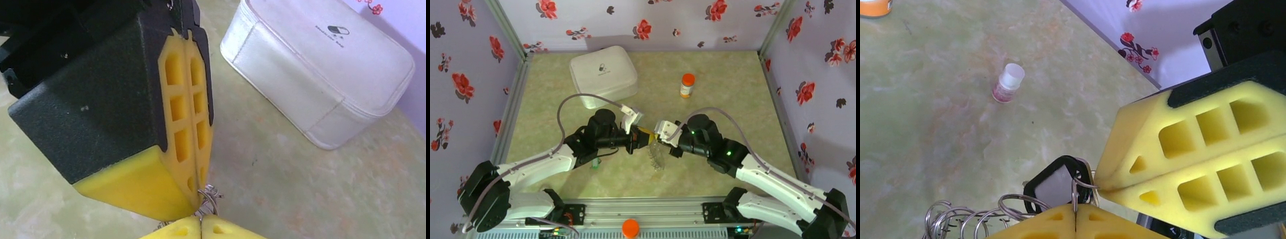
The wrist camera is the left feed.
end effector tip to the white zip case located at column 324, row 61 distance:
36 centimeters
